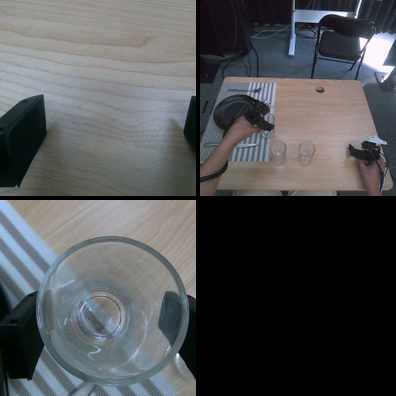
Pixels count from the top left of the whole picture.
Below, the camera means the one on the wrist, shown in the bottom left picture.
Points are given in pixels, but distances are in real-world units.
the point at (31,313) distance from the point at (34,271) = 15.5 cm.
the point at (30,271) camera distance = 22.3 cm.
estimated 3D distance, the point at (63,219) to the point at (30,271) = 7.8 cm.
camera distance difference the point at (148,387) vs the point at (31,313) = 12.6 cm.
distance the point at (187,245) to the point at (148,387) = 17.2 cm.
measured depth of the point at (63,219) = 23.1 cm.
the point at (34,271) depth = 22.3 cm.
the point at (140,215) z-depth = 23.1 cm.
